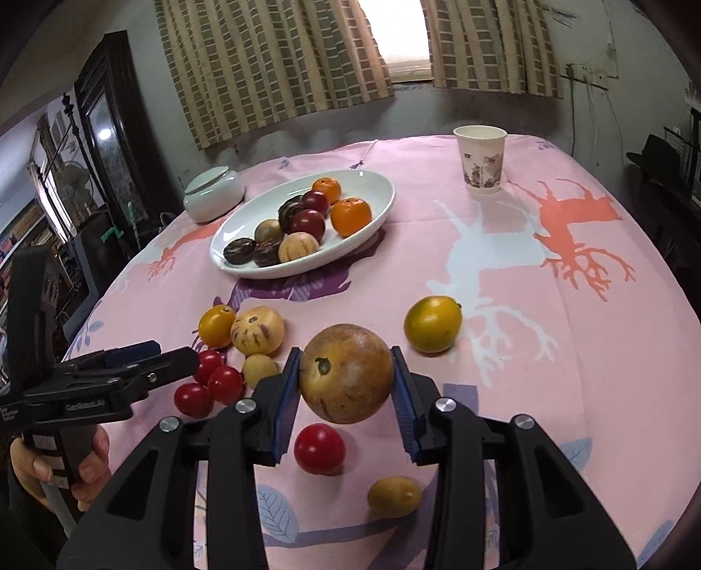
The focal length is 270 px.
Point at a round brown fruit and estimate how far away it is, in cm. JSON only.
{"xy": [350, 390], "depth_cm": 9.6}
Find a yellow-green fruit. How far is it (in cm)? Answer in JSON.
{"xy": [433, 325], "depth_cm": 16.6}
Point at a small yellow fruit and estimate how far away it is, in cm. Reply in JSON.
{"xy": [394, 495], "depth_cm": 10.4}
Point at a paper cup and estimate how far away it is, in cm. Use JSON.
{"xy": [480, 159], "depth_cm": 28.1}
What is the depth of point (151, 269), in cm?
40.9
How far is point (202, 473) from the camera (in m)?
0.14
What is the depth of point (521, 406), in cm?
13.2
